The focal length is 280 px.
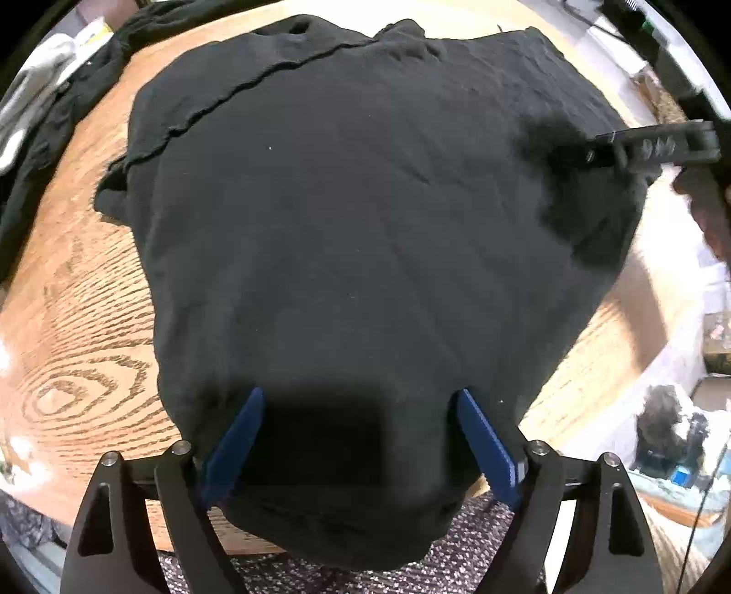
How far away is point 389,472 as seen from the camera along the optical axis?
0.117m

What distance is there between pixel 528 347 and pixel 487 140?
0.420ft

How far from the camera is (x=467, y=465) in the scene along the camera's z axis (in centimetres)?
11.9

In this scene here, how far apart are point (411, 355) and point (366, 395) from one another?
0.090 feet

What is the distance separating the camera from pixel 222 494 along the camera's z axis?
6.6 centimetres

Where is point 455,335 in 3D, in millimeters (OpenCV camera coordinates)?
(43, 12, 126)

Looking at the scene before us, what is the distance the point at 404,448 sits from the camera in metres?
0.119

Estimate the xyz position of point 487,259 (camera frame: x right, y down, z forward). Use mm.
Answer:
(63, -26, 131)

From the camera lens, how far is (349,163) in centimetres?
13.1

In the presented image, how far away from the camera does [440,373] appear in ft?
0.406

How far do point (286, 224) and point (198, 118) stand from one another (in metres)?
0.117

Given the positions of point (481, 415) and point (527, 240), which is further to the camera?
point (527, 240)

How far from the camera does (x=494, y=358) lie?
0.126 meters

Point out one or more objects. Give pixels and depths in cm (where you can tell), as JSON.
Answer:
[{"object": "black garment", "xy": [365, 228], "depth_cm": 12.8}, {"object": "wooden table", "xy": [82, 320]}, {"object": "speckled rug", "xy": [457, 548]}]

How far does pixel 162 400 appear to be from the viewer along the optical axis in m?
0.115

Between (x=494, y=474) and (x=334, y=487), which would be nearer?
(x=494, y=474)

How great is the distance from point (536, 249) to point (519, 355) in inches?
2.41
